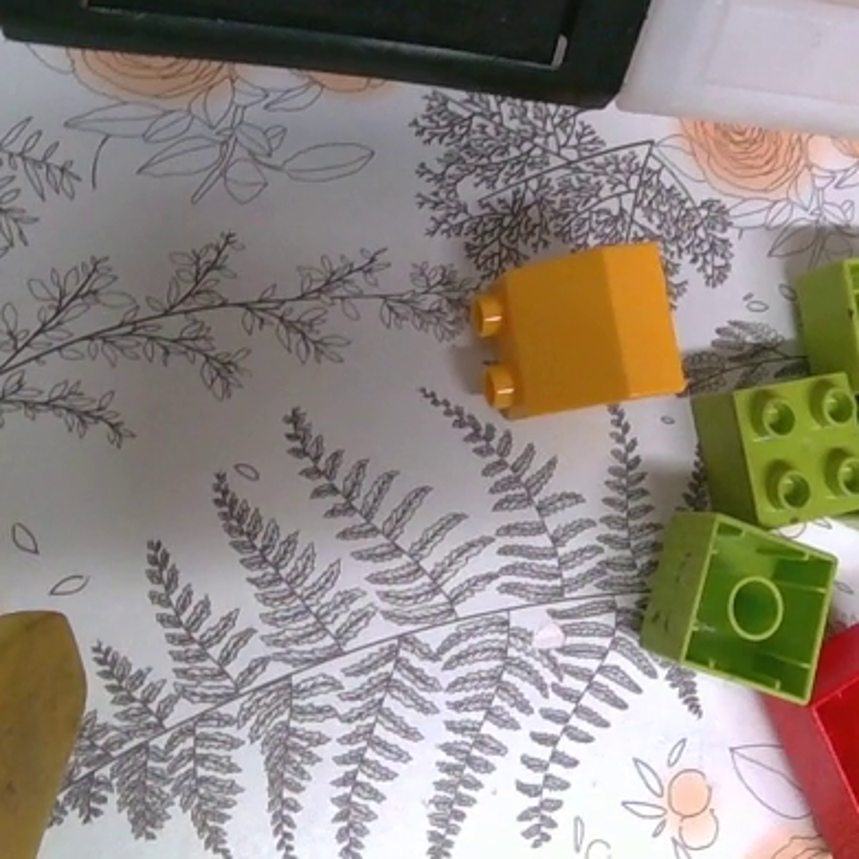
<question>Would nudging the camera rightward bring the orange-yellow brick near 583,330 closer to the middle of the view?</question>
<answer>Yes.</answer>
<question>What sign is the orange-yellow brick near 583,330's horizontal offset from centre if rightward counts as positive, negative or positive?</question>
<answer>Positive.</answer>
